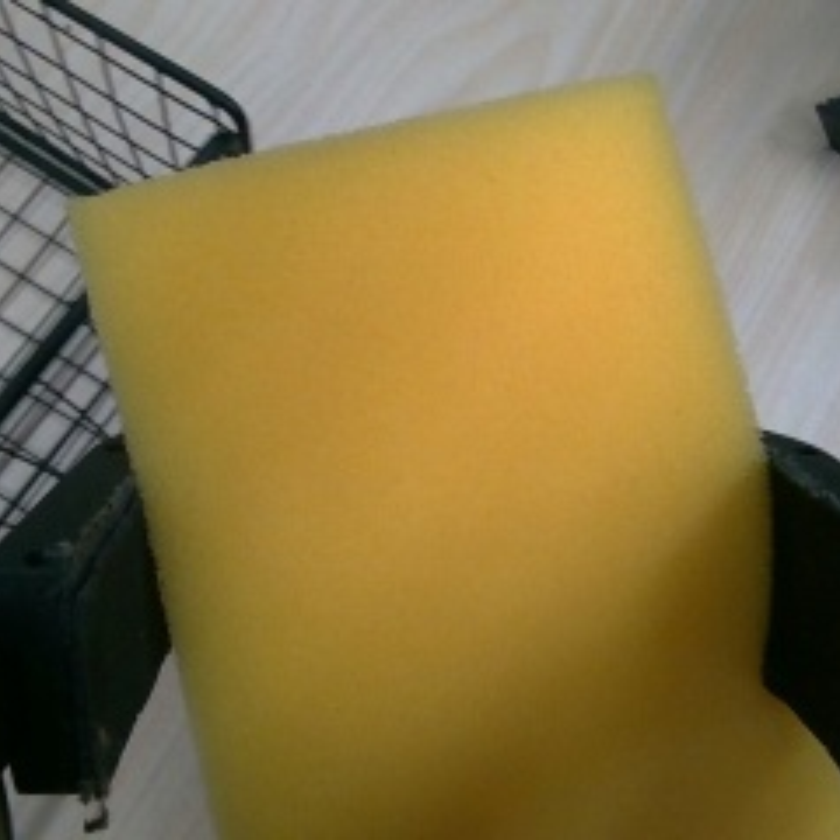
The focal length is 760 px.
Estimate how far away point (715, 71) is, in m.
0.24
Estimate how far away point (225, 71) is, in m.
0.23
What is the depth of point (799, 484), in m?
0.08
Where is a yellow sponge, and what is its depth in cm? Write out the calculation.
Position in the image: (446, 453)
Edges: (164, 591), (757, 448)
Span in pixels = √((757 - 164)² + (591 - 448)²) = 610 px
Real span ≈ 6.6 cm
Depth = focal length × real span / span in pixels = 760 × 6.6 / 610 = 8.2 cm
